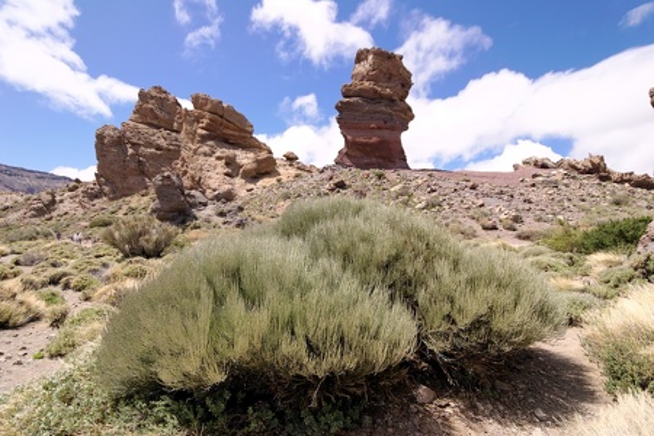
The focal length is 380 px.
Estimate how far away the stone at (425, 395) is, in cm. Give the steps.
Edge pixels: (413, 394), (436, 394)
Real size: about 21.3 cm
Size in pixels = 436 - 413 = 23 px
Distance = focal length * real size / size in pixels = 380 * 21.3 / 23 = 351.9 cm
